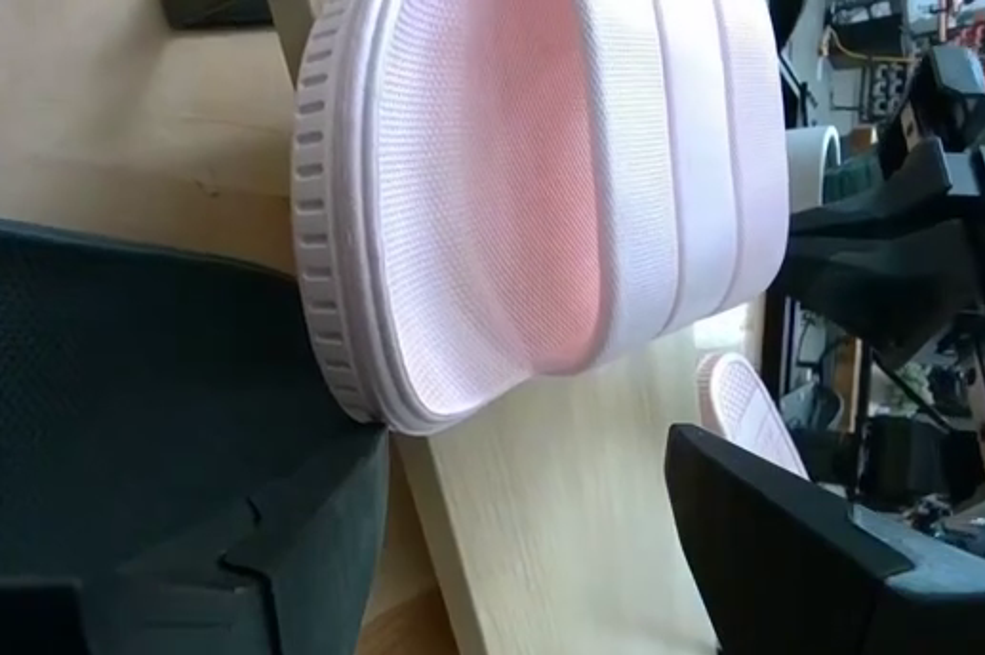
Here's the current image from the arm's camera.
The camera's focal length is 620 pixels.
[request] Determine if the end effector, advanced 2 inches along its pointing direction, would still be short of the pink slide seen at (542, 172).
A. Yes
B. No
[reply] B
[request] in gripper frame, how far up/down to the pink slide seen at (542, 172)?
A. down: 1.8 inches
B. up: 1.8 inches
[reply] B
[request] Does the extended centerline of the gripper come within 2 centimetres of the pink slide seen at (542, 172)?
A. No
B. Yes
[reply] A
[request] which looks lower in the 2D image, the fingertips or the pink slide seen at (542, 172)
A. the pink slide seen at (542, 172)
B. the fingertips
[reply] B
